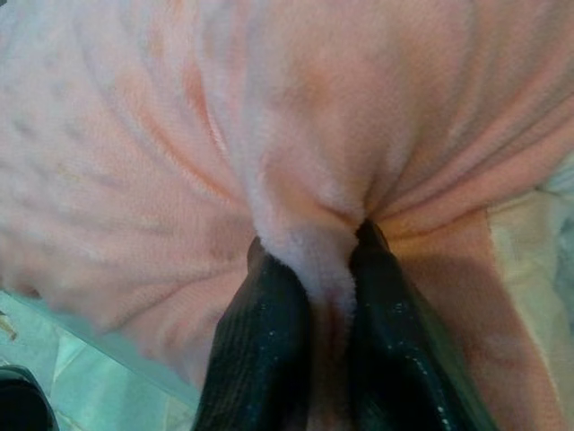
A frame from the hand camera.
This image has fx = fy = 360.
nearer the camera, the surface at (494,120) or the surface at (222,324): the surface at (222,324)
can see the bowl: NO
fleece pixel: (296,135)
